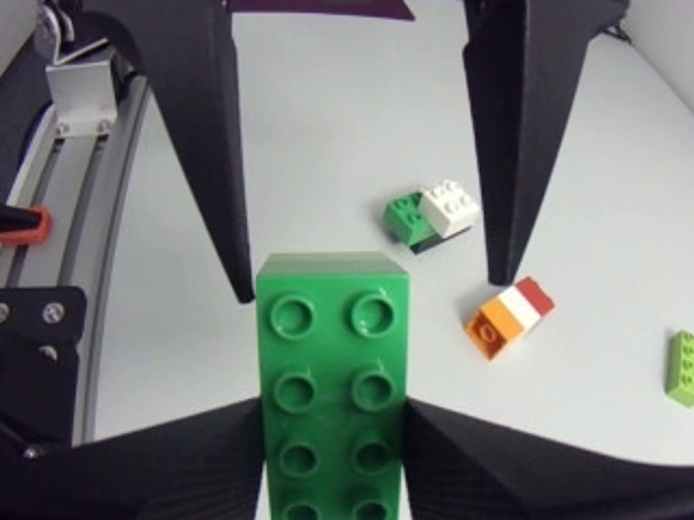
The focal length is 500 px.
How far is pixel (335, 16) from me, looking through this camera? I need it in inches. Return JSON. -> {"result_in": 24.9}
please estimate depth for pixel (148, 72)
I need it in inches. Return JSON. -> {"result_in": 3.8}
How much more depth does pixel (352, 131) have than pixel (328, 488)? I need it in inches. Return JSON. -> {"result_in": 14.5}
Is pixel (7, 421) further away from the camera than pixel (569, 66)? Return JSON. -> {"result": true}
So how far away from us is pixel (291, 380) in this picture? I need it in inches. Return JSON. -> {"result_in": 3.9}
